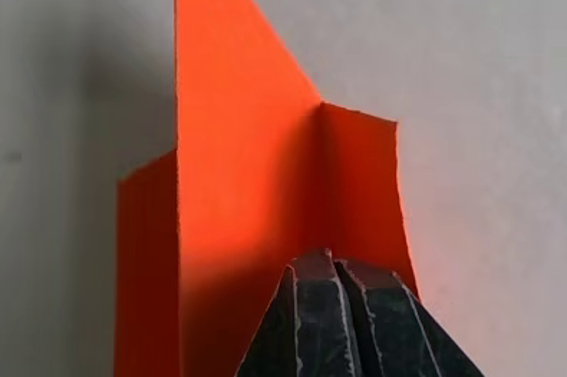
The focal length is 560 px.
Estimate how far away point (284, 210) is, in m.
0.120
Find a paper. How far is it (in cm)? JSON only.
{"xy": [279, 172], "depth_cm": 12.1}
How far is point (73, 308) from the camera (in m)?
0.134
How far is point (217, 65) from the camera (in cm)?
11.5
